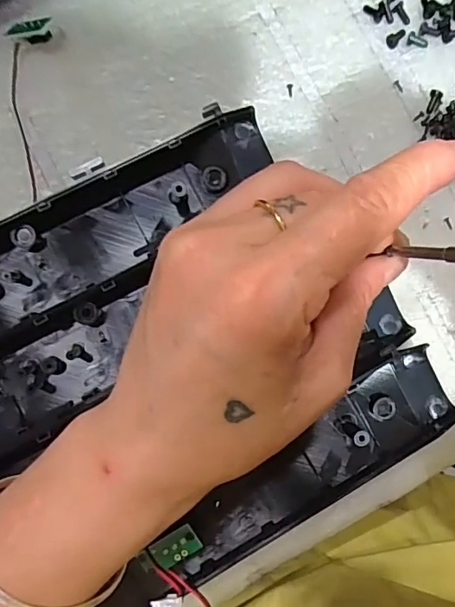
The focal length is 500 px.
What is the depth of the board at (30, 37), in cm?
26.9
